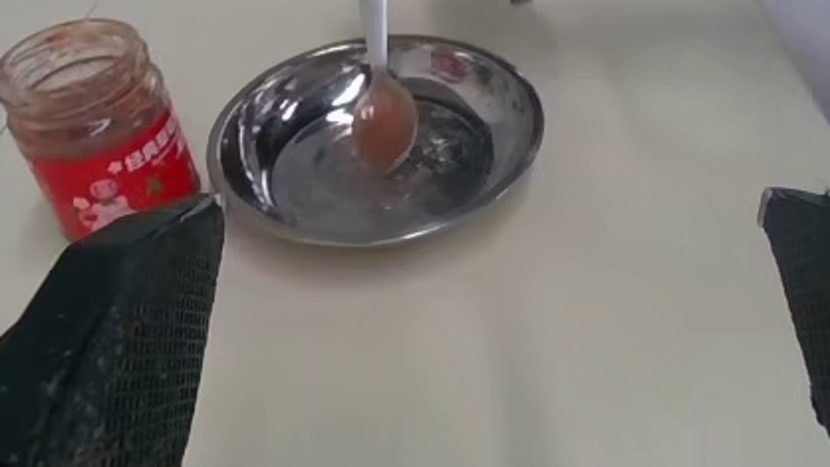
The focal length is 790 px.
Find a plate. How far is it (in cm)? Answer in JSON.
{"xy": [282, 167], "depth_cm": 33.7}
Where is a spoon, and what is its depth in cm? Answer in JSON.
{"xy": [384, 118], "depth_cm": 33.2}
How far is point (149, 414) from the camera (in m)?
0.07
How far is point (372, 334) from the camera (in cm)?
27.2
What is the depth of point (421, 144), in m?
0.34
